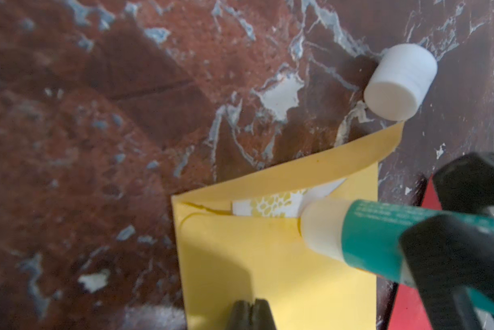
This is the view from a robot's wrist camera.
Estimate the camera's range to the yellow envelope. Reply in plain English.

The yellow envelope sits about 95 millimeters away.

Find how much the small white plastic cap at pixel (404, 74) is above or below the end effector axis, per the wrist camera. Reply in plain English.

67 millimeters up in the wrist view.

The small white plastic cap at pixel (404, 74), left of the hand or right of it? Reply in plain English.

From what I can see, right.

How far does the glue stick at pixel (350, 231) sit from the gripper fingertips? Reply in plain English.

About 44 millimeters straight-line.

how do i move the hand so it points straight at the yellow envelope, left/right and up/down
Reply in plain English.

2 millimeters to the left and 16 millimeters up.

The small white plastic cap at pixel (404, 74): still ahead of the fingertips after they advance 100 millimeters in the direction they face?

No.

